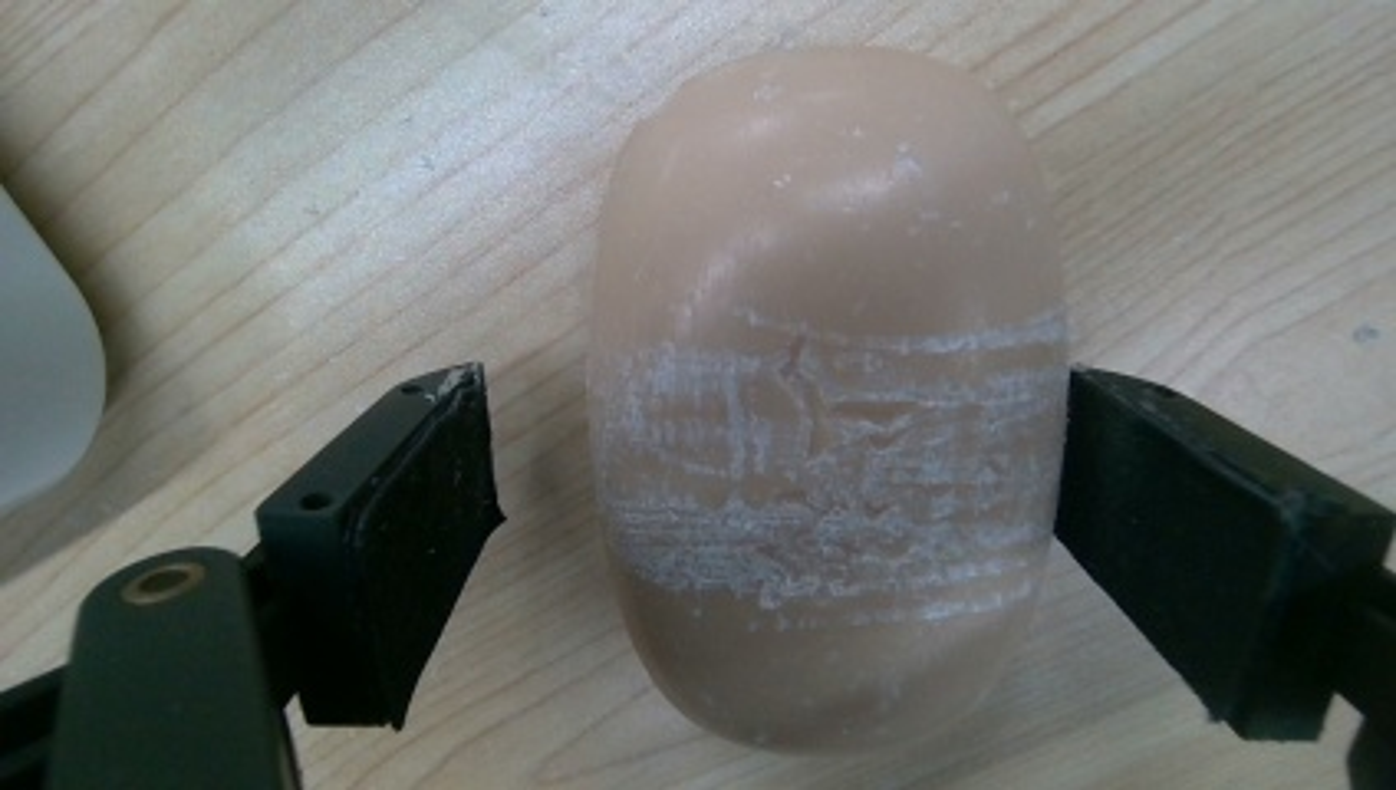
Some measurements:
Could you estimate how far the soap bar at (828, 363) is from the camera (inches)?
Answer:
I'd say 2.7 in.
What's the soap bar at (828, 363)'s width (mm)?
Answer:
Somewhere near 50 mm.
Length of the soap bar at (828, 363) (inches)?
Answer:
It's about 3.0 in long.
